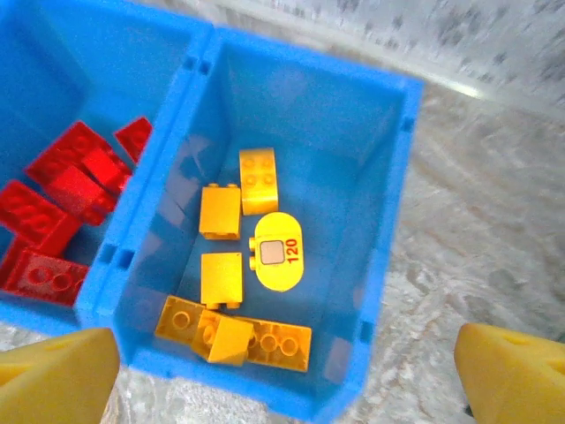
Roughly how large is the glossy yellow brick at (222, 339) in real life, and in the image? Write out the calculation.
Actual span ≈ 4.1 cm
Edge pixels: (196, 332), (247, 347)
Apparent span = sqrt((247 - 196)^2 + (347 - 332)^2) = 53 px
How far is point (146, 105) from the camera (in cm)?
34.1
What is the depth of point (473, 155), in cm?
35.0
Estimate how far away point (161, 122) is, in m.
0.219
